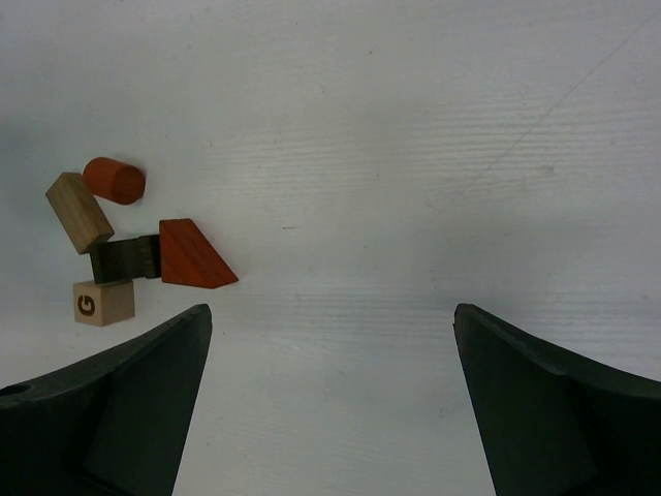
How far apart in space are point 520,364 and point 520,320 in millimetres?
131

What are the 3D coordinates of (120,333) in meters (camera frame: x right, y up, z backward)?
(-0.170, -0.061, -0.313)

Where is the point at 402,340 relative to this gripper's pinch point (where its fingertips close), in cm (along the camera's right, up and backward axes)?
(3.9, -3.3, -8.9)

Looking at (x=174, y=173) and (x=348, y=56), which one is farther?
(x=174, y=173)

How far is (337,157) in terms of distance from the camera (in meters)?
0.239

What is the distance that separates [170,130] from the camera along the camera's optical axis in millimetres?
278

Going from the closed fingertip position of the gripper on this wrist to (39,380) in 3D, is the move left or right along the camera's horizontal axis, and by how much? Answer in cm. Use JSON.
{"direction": "left", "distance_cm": 5.7}

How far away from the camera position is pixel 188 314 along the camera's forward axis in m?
0.129

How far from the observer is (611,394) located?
0.064 m

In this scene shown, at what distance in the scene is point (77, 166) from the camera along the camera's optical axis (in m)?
0.308

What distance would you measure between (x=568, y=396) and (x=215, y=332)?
0.811 ft

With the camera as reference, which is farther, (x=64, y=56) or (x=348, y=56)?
(x=64, y=56)

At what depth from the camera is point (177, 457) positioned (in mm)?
116

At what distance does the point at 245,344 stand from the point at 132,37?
0.227 metres

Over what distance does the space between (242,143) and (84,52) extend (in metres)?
0.152

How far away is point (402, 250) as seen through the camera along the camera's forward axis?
232mm

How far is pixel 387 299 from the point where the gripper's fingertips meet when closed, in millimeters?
95

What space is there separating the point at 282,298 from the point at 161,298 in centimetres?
9.6

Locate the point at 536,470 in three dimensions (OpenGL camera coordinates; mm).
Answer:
(43, -48, -88)

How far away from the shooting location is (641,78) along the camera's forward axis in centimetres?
18.4

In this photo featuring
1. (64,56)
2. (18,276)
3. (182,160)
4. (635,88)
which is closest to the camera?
(635,88)

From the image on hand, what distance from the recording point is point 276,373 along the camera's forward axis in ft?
0.893

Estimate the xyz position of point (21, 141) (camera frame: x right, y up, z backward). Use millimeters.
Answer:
(-259, 92, -327)

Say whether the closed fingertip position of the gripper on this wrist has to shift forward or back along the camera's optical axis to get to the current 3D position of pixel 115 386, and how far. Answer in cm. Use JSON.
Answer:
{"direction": "back", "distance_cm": 6.6}

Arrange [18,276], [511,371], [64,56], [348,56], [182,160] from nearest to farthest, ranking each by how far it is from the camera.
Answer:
[511,371], [348,56], [182,160], [64,56], [18,276]

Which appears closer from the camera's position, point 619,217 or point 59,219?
point 619,217
